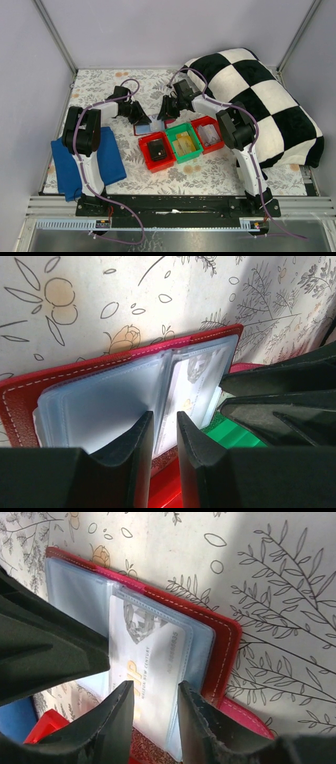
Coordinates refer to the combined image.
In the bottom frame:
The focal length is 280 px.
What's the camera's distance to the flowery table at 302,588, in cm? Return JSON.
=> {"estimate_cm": 10.7}
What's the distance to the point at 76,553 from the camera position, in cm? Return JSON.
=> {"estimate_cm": 19.2}
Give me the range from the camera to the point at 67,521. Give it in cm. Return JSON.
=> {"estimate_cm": 18.9}
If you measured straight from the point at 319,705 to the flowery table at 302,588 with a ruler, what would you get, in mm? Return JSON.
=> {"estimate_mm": 48}
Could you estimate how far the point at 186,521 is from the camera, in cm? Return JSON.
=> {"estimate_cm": 13.1}
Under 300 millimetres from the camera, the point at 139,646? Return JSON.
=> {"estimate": true}
